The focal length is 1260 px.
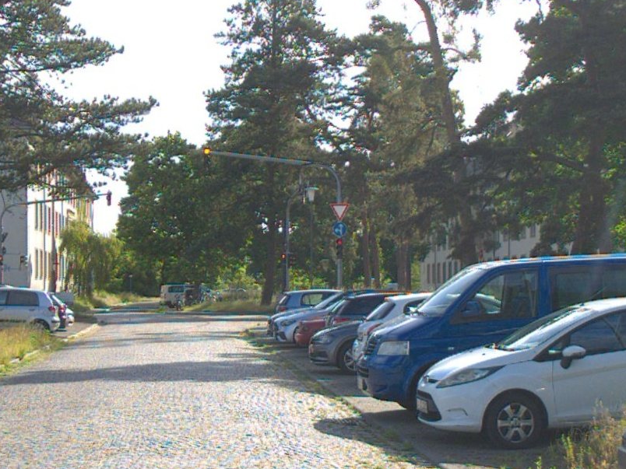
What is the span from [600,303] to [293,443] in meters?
3.73

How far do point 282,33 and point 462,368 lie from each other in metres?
68.2

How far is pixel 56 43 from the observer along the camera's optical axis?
193 ft

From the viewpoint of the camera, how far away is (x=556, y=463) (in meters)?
11.8

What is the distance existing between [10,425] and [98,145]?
43.2 metres

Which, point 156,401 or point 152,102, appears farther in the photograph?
point 152,102

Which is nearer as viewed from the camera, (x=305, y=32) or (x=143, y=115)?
(x=143, y=115)

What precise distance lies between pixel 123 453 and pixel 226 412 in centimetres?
436

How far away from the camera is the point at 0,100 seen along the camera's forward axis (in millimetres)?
56970

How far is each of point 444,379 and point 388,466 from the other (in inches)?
80.9

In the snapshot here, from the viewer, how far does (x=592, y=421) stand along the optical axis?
13.2m

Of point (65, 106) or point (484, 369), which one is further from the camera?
point (65, 106)

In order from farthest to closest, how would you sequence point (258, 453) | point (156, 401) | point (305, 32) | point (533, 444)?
point (305, 32) → point (156, 401) → point (533, 444) → point (258, 453)

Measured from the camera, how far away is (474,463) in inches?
463

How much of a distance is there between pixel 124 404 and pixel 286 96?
2462 inches

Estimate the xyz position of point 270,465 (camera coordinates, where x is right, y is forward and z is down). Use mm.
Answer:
(-384, 11352, 1997)

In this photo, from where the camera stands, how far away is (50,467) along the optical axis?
35.4 ft

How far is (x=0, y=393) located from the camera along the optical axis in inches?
747

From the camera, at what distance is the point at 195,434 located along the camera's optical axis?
13414 mm

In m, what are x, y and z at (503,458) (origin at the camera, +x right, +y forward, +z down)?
(1.84, 12.36, 2.08)

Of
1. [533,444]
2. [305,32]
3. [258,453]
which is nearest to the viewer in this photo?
[258,453]

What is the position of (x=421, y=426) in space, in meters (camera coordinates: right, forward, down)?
(1.29, 15.11, 2.19)

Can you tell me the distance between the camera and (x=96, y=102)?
58368mm
